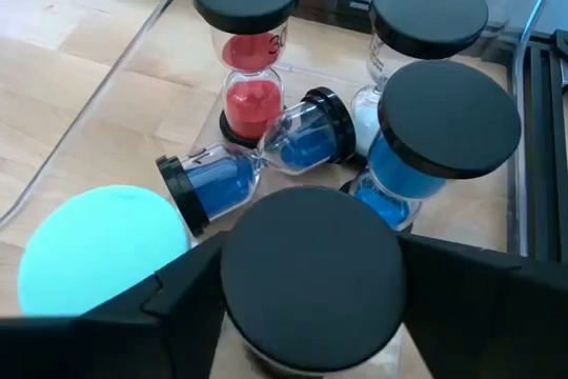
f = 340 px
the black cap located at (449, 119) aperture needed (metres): 0.046
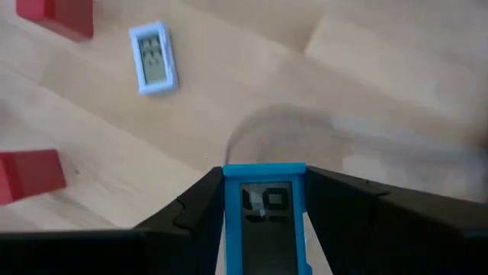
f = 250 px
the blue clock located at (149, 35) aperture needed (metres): 0.035
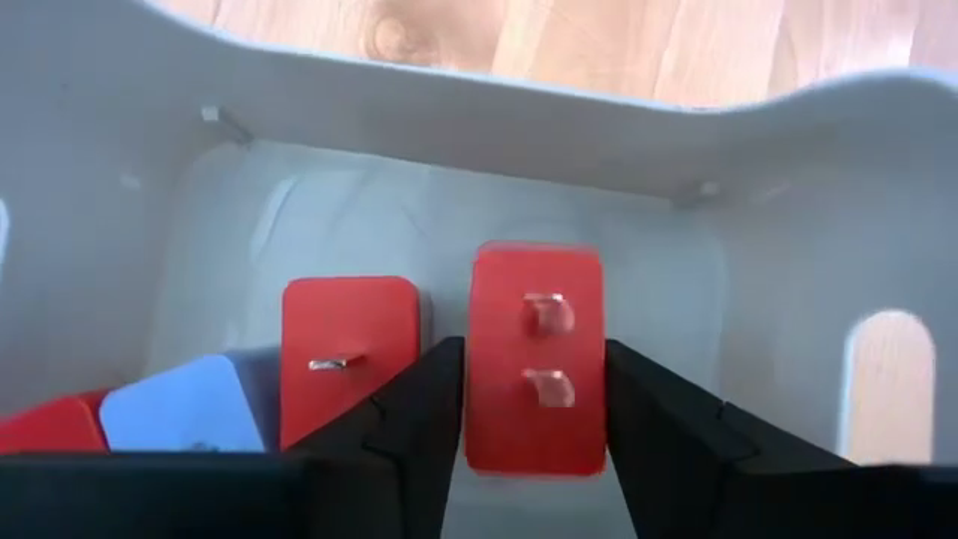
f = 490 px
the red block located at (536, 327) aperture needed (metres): 0.027
